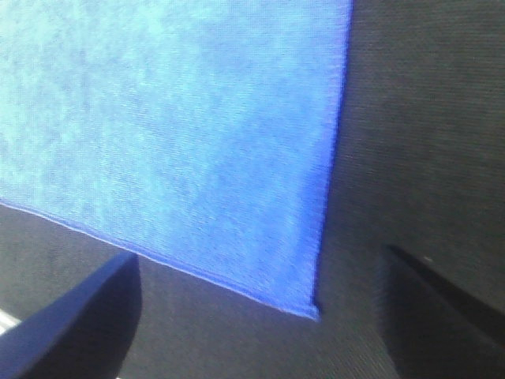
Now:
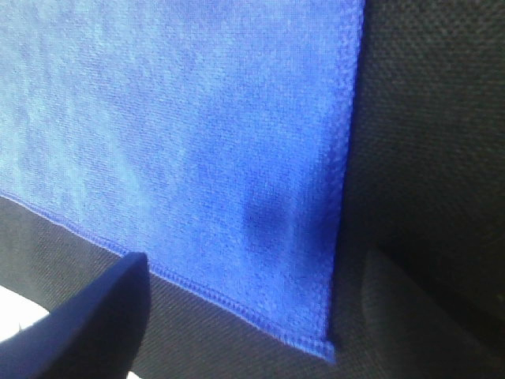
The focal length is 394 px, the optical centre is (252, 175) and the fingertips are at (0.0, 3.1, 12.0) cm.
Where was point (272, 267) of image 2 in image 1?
[272, 252]
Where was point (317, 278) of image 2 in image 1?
[307, 258]
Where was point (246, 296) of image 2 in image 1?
[249, 278]
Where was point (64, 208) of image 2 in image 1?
[84, 216]
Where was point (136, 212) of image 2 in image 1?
[157, 216]
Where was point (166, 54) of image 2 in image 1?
[199, 94]
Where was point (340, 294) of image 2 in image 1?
[323, 270]
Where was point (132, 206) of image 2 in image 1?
[154, 211]
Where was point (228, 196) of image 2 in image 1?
[240, 200]
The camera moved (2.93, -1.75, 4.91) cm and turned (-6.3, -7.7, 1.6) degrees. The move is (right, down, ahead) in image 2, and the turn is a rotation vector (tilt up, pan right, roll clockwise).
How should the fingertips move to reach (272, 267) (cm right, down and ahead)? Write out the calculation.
In image 1: (272, 252)
Lens distortion: small
Corrected for the turn = (272, 252) rotated by (6.3, 7.7, -1.6) degrees = (327, 207)
Shift in y = 207 - 267 = -60 px
Pixels from centre = 207 - 175 = 32 px
Depth = (focal length * move down - pixels from centre * move ahead) / shift = (394 * (-1.75) - 32 * 4.91) / (-60) = (-689.5 - 157.12) / (-60) = -846.62 / (-60) = 14.1 cm
Right of the camera = (x - centre x) * depth / focal length = (272 - 252) * 14.1 / 394 = 0.7 cm
Down from the camera = (y - centre y) * depth / focal length = (267 - 175) * 14.1 / 394 = 3.3 cm
Offset = (right, down, depth) - fingertips = (0.7, 3.3, 14.1) - (0.0, 3.1, 12.0) = (0.7, 0.2, 2.1) cm
Is that point where the fingertips would close? no
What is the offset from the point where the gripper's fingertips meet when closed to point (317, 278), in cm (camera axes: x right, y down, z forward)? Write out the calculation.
In image 1: (307, 258)
Lens distortion: small
Corrected for the turn = (307, 258) rotated by (6.3, 7.7, -1.6) degrees = (363, 213)
Shift in y = 213 - 278 = -65 px
Pixels from centre = 213 - 175 = 38 px
Depth = (focal length * move down - pixels from centre * move ahead) / shift = (394 * (-1.75) - 38 * 4.91) / (-65) = (-689.5 - 186.58) / (-65) = -876.08 / (-65) = 13.5 cm
Right of the camera = (x - centre x) * depth / focal length = (317 - 252) * 13.5 / 394 = 2.2 cm
Down from the camera = (y - centre y) * depth / focal length = (278 - 175) * 13.5 / 394 = 3.5 cm
Offset = (right, down, depth) - fingertips = (2.2, 3.5, 13.5) - (0.0, 3.1, 12.0) = (2.2, 0.4, 1.5) cm
Is that point where the fingertips would close? maybe
